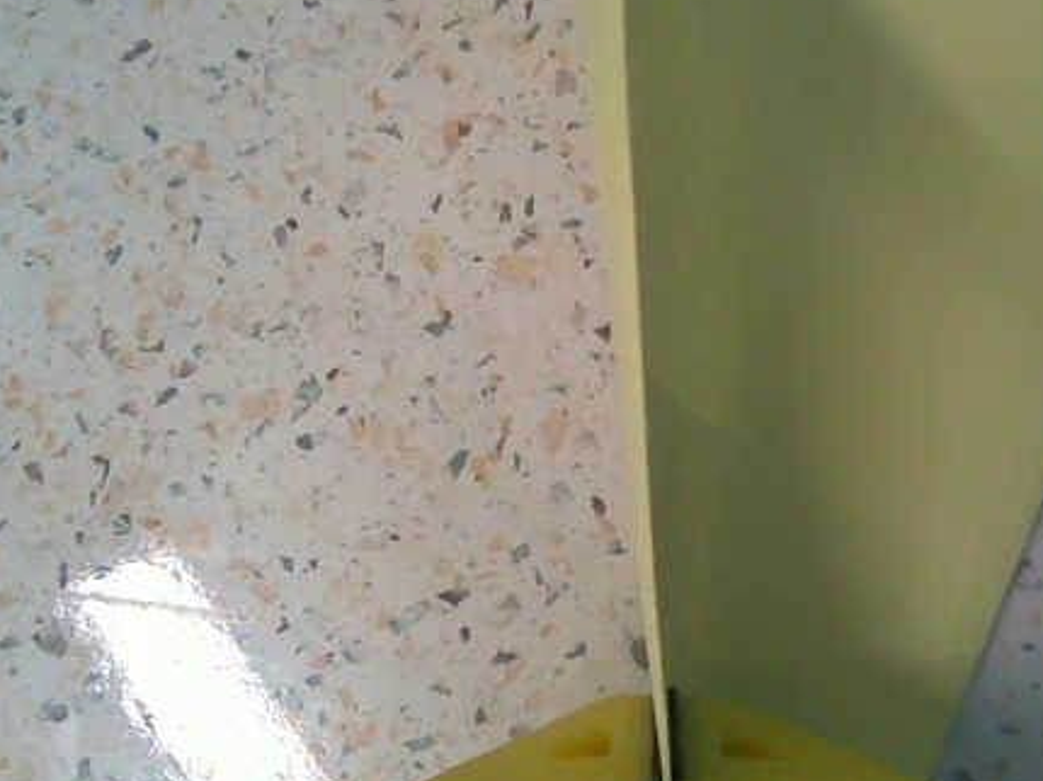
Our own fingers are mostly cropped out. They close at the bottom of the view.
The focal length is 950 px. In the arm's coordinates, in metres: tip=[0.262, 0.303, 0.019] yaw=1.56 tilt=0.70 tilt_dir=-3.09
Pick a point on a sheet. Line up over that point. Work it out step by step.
Sheet: pixel (896, 217)
Going straight down, the gripper lands at: (675, 738)
Offset right in the picture ~ 0.027 m
Offset up in the picture ~ 0.058 m
Picture right, in the arm's axes = (cos(yaw), sin(yaw)) = (cos(1.56), sin(1.56)) = (0.011, 1.000)
Picture up, in the arm's axes = (-sin(yaw), cos(yaw)) = (-1.000, 0.011)
Move = offset right * picture right + offset up * picture up = 0.027 * (0.011, 1.000) + 0.058 * (-1.000, 0.011) = (-0.058, 0.028) m
Goal = tip + move = (0.262, 0.303) + (-0.058, 0.028) = (0.204, 0.331) m
Length of the move = sqrt((-0.058)**2 + 0.028**2) = 0.064 m
Lined up to begin with (within 0.02 m)? 0.064 >= 0.02, so no
